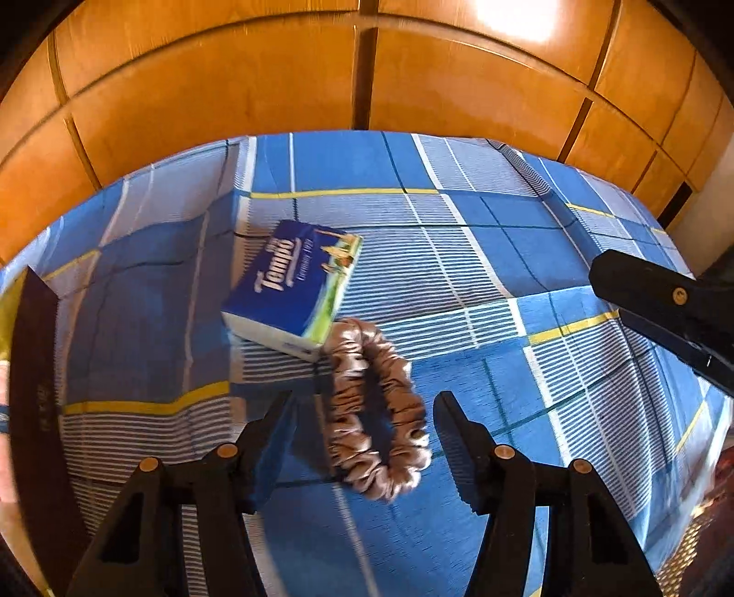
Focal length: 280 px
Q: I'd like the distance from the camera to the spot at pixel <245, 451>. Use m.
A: About 0.074 m.
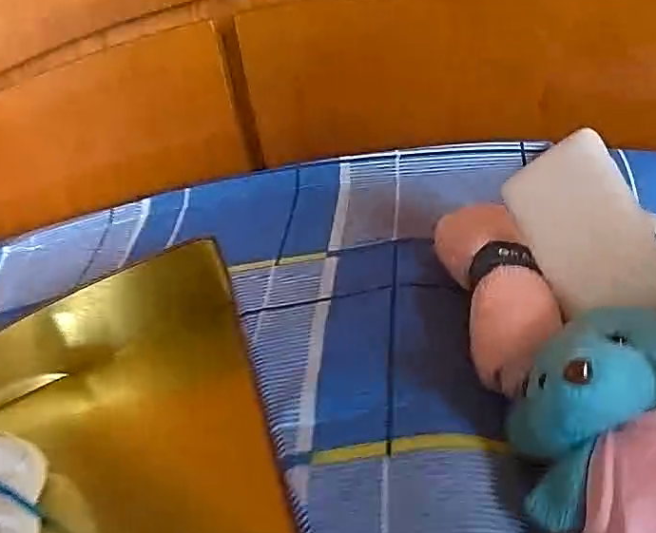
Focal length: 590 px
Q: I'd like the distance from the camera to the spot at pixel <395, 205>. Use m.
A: About 0.398 m.
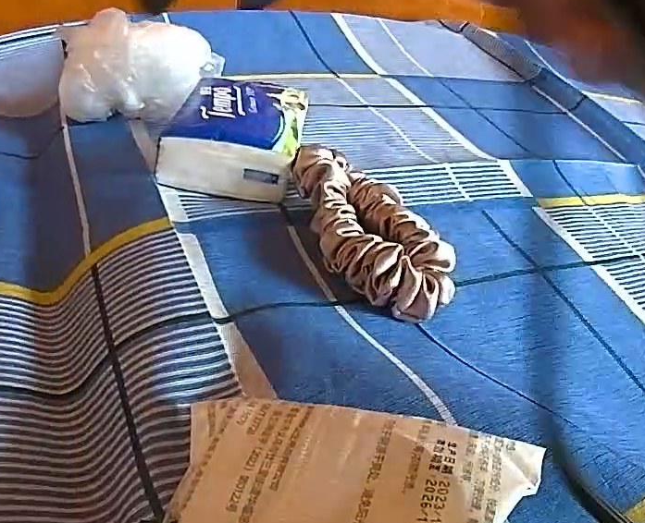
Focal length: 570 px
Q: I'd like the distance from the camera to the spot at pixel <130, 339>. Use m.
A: About 0.156 m.
